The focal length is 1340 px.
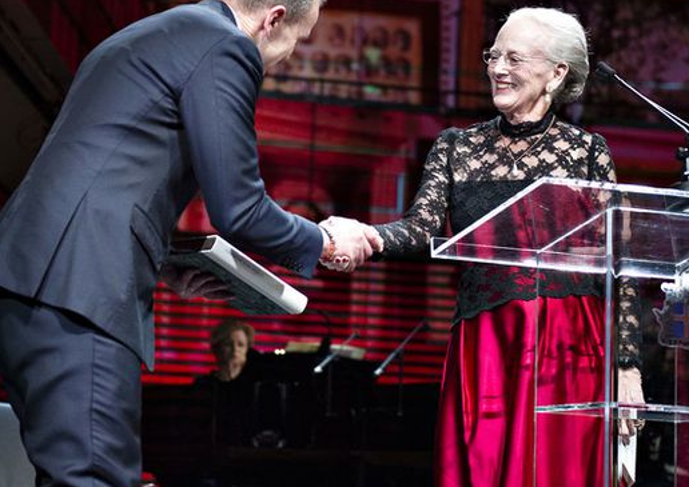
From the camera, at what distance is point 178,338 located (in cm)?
836

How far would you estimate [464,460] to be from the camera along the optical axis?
9.39 ft

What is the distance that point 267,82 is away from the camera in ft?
31.5

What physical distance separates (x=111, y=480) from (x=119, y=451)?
45 mm

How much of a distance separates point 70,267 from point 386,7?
27.1ft

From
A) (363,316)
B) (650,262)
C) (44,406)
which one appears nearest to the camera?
(44,406)

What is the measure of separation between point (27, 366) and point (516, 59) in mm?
1454

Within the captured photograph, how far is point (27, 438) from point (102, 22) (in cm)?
566

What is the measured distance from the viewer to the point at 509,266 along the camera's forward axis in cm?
289

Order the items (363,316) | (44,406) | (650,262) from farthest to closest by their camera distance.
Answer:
(363,316), (650,262), (44,406)

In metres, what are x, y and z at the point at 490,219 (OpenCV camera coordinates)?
(0.27, -0.04, 2.43)

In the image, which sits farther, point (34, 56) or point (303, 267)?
point (34, 56)

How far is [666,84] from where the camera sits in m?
10.1

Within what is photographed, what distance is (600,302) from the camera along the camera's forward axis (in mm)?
2781

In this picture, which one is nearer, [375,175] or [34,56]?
[34,56]

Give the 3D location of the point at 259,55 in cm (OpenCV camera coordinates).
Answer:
(-14, -31, 222)

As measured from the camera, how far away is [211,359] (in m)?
8.44

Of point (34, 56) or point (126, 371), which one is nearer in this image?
point (126, 371)

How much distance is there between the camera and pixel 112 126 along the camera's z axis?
2.08 meters

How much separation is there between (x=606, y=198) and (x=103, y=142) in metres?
0.84

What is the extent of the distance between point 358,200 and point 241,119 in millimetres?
7167

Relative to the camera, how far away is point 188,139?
2100 mm

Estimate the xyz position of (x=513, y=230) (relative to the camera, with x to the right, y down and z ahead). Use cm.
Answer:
(32, -2, 250)
